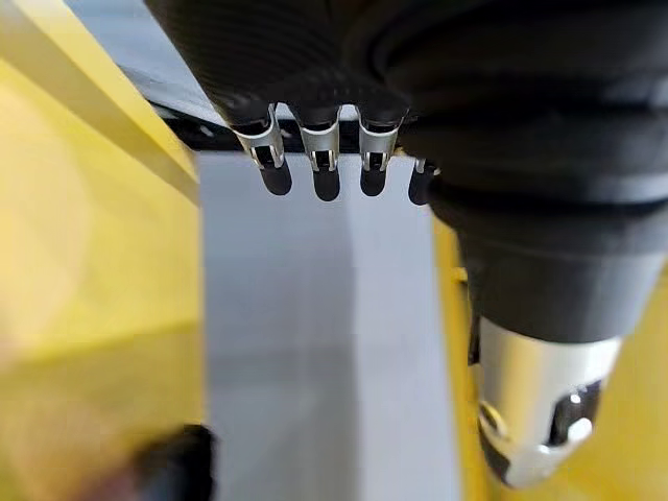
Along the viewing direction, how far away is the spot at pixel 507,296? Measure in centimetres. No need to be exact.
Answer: 6 cm
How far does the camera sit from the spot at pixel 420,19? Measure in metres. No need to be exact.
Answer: 0.05 m
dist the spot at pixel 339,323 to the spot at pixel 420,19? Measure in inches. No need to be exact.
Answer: 25 in
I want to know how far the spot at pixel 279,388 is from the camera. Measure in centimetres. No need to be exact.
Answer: 63 cm
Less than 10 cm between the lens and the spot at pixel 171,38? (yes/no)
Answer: Yes
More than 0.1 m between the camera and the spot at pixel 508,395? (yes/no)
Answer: No
